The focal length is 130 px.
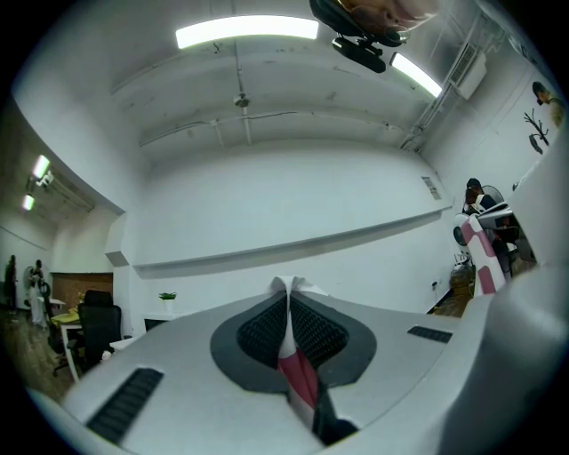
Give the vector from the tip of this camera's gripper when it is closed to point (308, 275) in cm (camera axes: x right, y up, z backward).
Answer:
(22.5, -43.3, -114.8)

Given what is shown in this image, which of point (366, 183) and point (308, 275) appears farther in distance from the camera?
point (366, 183)

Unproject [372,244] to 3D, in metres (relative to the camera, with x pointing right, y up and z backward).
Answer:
(1.016, -0.214, -1.397)

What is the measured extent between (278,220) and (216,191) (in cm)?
80.3

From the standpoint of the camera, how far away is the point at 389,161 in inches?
72.24

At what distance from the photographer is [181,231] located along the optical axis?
3.935ft

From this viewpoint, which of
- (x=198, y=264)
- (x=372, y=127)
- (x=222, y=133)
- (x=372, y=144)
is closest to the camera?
(x=198, y=264)

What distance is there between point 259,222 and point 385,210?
4.963ft

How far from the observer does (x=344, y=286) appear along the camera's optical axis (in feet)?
4.014

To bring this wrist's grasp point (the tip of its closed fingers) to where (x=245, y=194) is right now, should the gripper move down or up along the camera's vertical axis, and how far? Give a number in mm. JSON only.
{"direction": "up", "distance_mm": 407}

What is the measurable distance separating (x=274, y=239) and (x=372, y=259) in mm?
1117

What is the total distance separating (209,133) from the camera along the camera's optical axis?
1434 mm

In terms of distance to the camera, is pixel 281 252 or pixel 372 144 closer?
pixel 281 252

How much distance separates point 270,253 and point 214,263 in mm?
586

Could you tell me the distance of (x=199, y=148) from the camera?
1.592 metres

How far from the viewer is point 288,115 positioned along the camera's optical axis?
145.8cm

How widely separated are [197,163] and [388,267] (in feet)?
9.146

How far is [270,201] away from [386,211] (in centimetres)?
140.8

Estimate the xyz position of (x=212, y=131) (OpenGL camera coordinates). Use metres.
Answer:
(-0.954, 1.254, -1.423)

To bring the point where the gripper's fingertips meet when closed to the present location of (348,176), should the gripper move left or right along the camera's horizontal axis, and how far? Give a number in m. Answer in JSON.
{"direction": "right", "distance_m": 0.811}

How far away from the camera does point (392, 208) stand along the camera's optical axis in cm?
145.0

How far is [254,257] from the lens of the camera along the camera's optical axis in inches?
50.99

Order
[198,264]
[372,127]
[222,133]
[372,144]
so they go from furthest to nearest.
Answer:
[372,144], [372,127], [222,133], [198,264]

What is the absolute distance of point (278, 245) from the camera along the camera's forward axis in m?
1.230

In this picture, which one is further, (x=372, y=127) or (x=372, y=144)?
(x=372, y=144)

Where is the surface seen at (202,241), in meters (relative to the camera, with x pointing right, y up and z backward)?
(-0.808, -0.144, -1.178)

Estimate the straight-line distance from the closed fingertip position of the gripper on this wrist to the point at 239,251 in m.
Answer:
1.164
